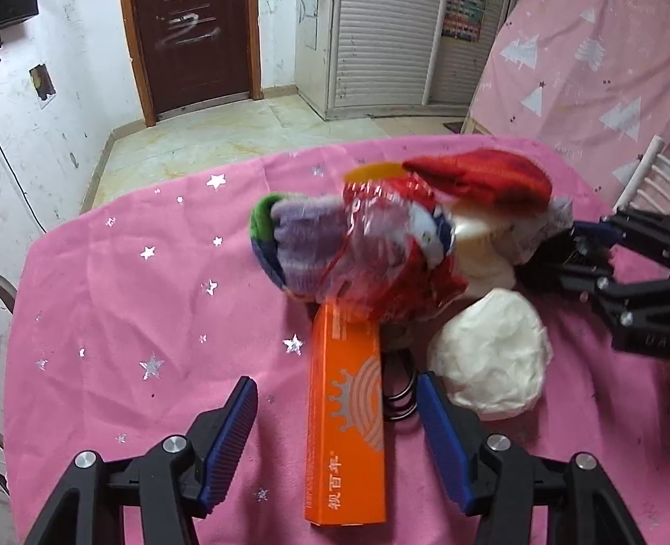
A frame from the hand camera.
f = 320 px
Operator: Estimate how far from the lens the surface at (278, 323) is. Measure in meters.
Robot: 0.151 m
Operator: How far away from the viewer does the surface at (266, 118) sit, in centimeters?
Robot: 191.6 cm
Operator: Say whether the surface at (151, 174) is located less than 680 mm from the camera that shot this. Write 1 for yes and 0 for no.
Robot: 0
